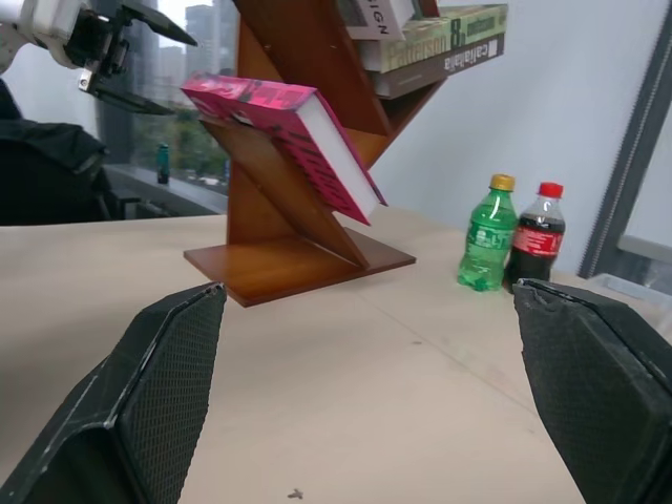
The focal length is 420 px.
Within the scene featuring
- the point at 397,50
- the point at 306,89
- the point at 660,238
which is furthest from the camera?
the point at 660,238

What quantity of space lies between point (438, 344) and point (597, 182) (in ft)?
1.890

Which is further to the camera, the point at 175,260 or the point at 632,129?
the point at 632,129

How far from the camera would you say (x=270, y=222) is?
2.053 feet

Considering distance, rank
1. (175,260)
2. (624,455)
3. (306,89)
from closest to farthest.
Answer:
(624,455) → (306,89) → (175,260)

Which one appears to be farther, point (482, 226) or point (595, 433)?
point (482, 226)

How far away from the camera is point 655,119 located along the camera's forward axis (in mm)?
705

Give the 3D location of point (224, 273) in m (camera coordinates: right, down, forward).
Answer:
(-0.127, 0.025, 0.503)

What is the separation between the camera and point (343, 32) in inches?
16.39

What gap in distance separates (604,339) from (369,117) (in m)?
0.468

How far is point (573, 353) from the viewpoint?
75 millimetres

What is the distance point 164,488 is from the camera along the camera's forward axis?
6.8cm

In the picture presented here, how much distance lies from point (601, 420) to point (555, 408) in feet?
0.045

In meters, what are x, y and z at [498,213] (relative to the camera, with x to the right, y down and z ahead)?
(0.211, -0.048, 0.516)

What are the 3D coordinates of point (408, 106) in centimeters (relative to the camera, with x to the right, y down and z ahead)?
(10.0, -18.3, 52.0)

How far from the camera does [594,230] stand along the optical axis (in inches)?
30.46

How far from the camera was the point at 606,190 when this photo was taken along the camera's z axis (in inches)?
29.92

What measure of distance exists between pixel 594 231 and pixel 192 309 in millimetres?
870

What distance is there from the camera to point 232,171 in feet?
1.868

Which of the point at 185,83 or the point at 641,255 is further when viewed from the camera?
the point at 641,255

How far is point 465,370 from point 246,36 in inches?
18.26

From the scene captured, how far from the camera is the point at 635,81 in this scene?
2.349 feet

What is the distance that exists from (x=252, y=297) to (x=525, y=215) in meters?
0.357
